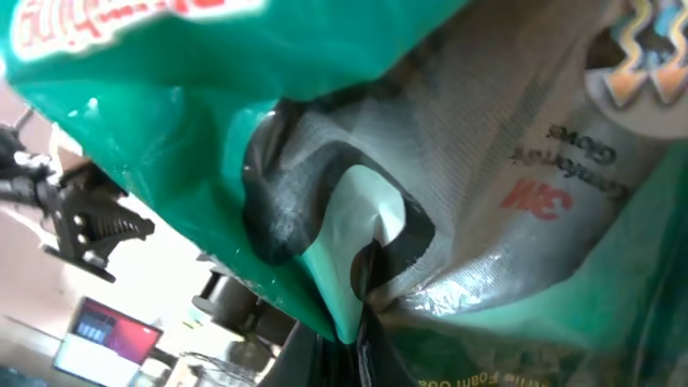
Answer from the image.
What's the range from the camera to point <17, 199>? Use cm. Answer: Around 33.7 centimetres.
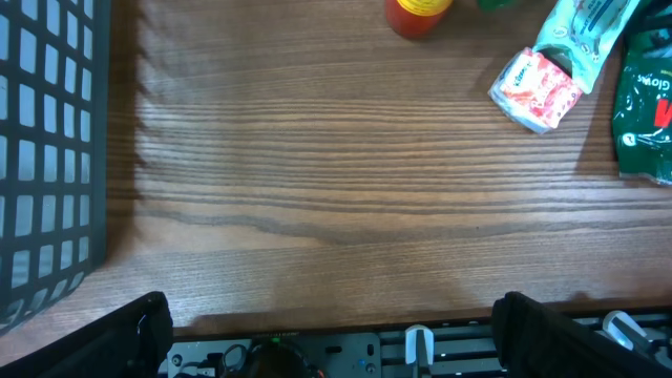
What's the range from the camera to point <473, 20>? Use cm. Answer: Around 35.7 centimetres.
